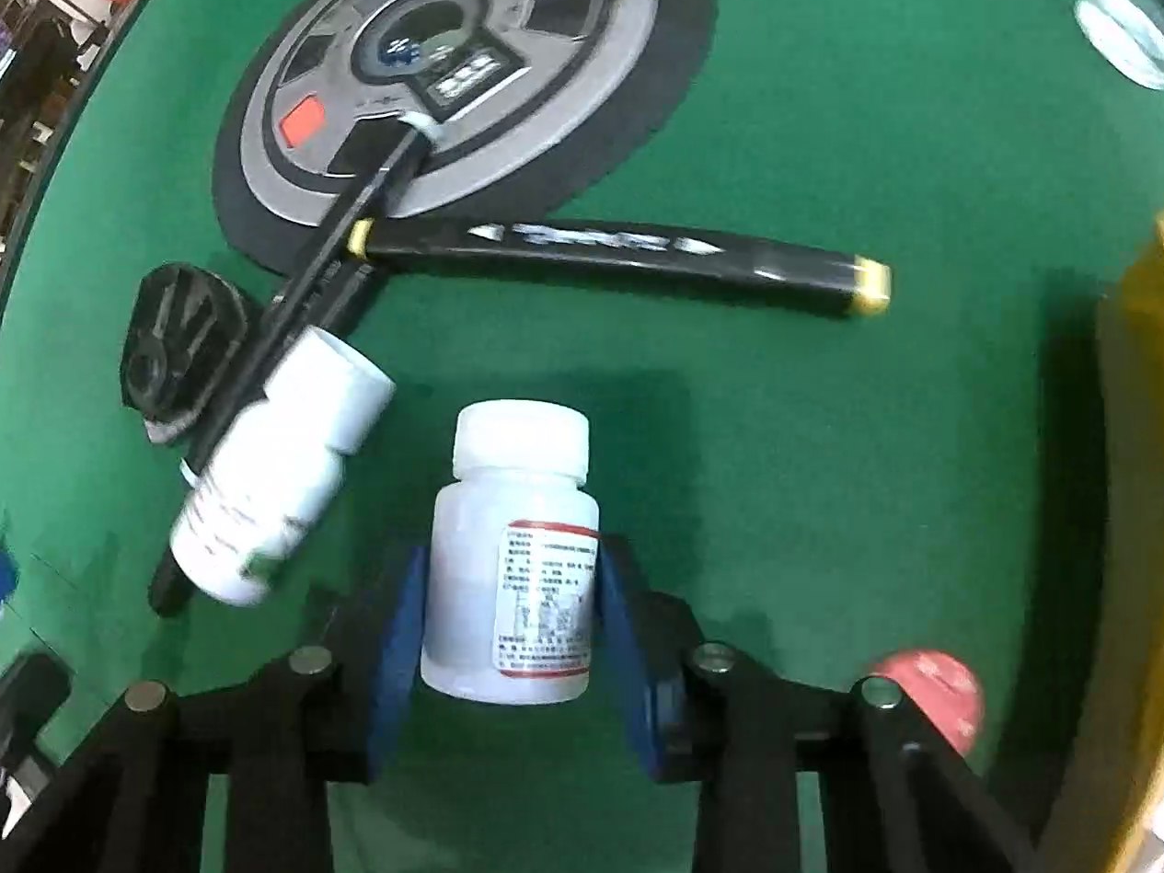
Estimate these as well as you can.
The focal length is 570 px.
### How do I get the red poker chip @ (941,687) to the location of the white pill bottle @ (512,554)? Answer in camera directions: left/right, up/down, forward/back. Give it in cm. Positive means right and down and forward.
-10.2, -4.0, 0.8

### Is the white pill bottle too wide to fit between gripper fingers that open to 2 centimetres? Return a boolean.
True

